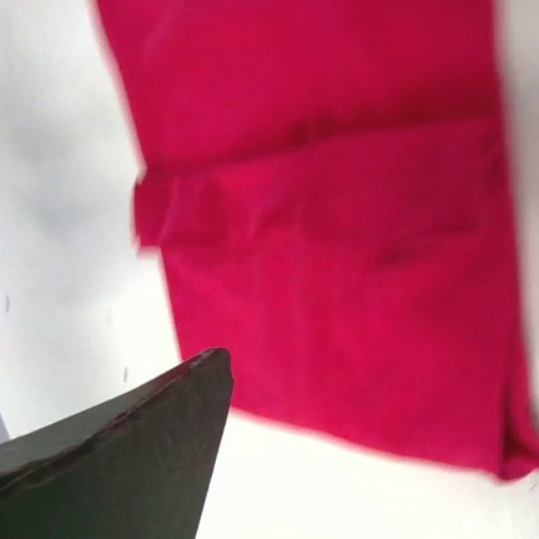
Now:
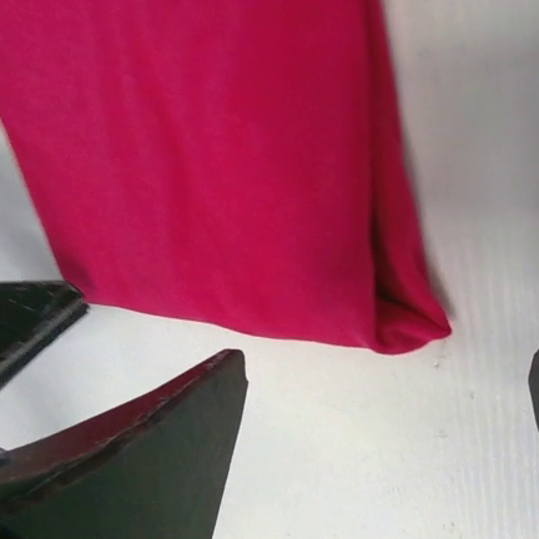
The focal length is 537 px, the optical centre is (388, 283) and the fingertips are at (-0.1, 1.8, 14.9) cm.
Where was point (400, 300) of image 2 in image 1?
[514, 441]
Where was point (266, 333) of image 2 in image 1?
[386, 450]
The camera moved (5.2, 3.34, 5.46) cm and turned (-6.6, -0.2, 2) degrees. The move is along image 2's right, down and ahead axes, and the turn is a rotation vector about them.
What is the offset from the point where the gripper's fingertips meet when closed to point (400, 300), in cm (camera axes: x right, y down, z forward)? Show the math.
Match in image 1: (514, 441)
Lens distortion: small
With the camera's turn undone = (514, 441) rotated by (6.6, 0.2, -2) degrees = (517, 371)
Parallax in x = 517 − 400 = 117 px
Pixels from centre = 517 − 388 = 129 px
Depth = (focal length × move right − pixels from centre × move ahead) / parallax = (537 × 5.2 − 129 × 5.46) / 117 = (2792.4 − 704.34) / 117 = 2088.06 / 117 = 17.8 cm
Right of the camera = (x − centre x) × depth / focal length = (400 − 388) × 17.8 / 537 = 0.4 cm
Down from the camera = (y − centre y) × depth / focal length = (300 − 283) × 17.8 / 537 = 0.6 cm
Offset = (right, down, depth) − fingertips = (0.4, 0.6, 17.8) − (-0.1, 1.8, 14.9) = (0.5, -1.2, 2.9) cm
Would the fingertips close on that exact spot? no
